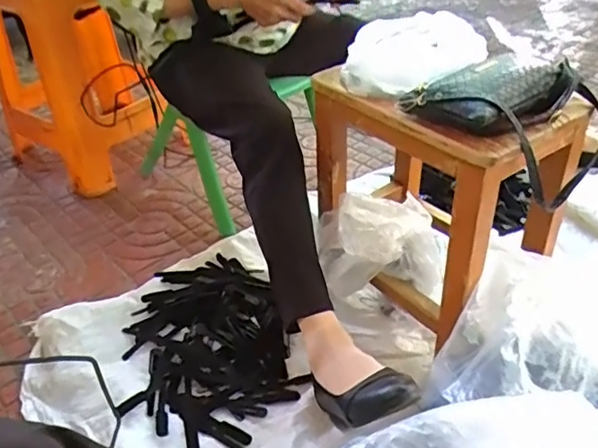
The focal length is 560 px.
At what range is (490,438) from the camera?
54.0 cm

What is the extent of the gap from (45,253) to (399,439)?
2.815 ft

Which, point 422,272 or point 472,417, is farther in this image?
point 422,272

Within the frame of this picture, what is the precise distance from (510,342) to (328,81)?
41.3 centimetres

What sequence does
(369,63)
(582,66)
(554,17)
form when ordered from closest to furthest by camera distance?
(369,63), (582,66), (554,17)

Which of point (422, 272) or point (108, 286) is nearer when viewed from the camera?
point (422, 272)

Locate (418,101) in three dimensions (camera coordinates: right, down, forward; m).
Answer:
(0.138, -0.141, 0.647)

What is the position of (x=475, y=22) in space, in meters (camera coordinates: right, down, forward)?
(0.609, -0.697, 1.940)

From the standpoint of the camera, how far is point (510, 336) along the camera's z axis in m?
0.657

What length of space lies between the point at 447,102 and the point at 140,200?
0.824 metres

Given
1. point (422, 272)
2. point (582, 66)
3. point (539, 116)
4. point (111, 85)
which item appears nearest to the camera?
point (539, 116)

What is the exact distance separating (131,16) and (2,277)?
1.890 ft

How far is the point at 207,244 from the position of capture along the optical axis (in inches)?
44.34

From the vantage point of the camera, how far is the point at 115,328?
91.5 cm

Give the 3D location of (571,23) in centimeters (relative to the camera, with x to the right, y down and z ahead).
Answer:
(90.9, -66.9, 187.5)

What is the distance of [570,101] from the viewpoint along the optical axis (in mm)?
685

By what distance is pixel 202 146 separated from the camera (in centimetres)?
103.1

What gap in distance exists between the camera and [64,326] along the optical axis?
889mm

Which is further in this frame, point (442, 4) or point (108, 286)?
point (442, 4)

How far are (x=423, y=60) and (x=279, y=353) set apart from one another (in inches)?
19.37

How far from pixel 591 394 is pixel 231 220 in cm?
70.9

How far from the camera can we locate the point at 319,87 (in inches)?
30.66

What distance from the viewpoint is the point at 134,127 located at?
1.311 meters
